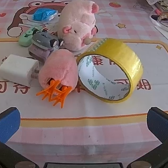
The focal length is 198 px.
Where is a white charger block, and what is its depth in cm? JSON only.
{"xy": [17, 69], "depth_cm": 29.0}
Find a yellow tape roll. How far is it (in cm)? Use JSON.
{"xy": [111, 71], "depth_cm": 34.5}
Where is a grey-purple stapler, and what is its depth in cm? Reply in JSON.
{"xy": [43, 42], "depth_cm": 31.4}
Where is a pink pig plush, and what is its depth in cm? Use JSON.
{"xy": [78, 27], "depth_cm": 35.6}
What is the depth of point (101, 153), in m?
0.22
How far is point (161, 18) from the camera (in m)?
0.53
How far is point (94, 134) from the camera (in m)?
0.24
